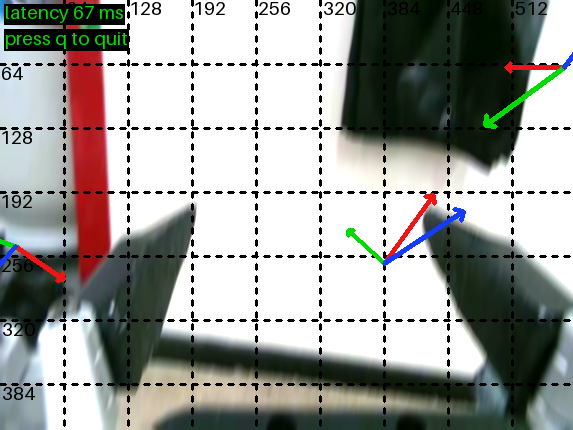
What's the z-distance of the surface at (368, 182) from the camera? Approximately 53 centimetres.
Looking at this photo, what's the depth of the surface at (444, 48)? Approximately 45 centimetres.
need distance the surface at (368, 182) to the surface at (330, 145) Approximately 9 centimetres.
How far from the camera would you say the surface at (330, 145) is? Approximately 52 centimetres.
